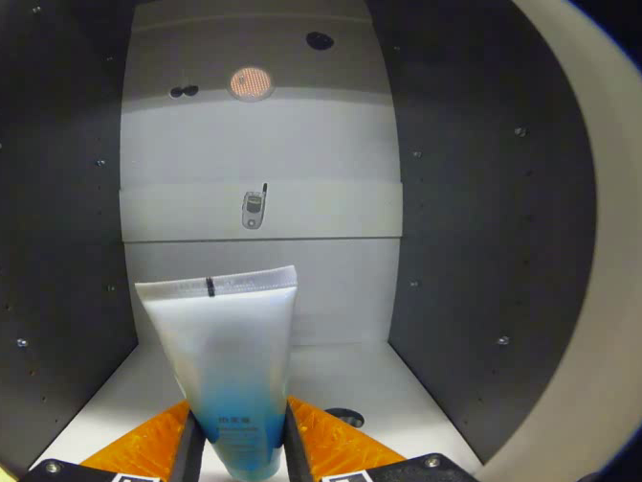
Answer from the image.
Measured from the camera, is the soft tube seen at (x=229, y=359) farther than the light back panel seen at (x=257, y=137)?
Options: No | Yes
No
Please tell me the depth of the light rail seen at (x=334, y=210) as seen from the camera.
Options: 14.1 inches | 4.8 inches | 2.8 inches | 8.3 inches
14.1 inches
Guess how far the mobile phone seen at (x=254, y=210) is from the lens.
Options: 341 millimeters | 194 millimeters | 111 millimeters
341 millimeters
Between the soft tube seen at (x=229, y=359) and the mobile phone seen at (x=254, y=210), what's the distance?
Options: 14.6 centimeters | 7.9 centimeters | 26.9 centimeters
26.9 centimeters
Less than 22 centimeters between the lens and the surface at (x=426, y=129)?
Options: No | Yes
No
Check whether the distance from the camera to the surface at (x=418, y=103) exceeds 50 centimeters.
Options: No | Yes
No
